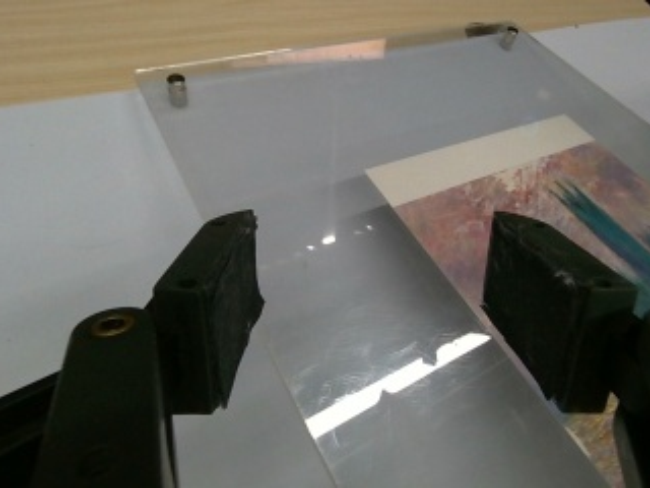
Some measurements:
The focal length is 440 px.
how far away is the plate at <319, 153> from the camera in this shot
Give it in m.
0.213 meters
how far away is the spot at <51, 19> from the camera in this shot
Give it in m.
0.239 meters
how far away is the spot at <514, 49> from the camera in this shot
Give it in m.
0.295 meters
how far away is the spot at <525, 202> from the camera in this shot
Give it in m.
0.184 meters
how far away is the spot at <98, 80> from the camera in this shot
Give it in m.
0.224 meters
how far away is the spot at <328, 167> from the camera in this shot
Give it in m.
0.210 meters
